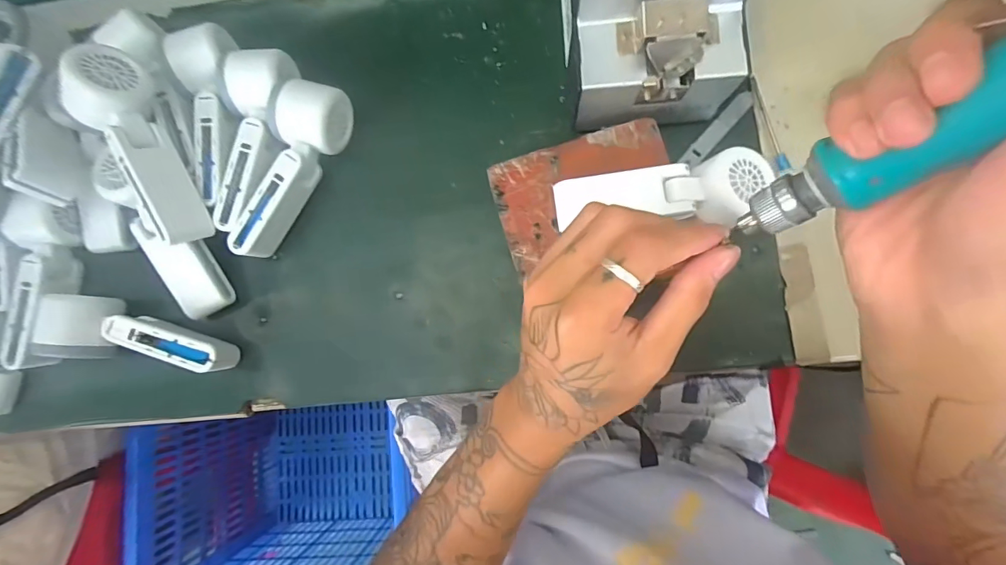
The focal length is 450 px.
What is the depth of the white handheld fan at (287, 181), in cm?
40.0
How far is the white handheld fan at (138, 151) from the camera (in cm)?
37.6
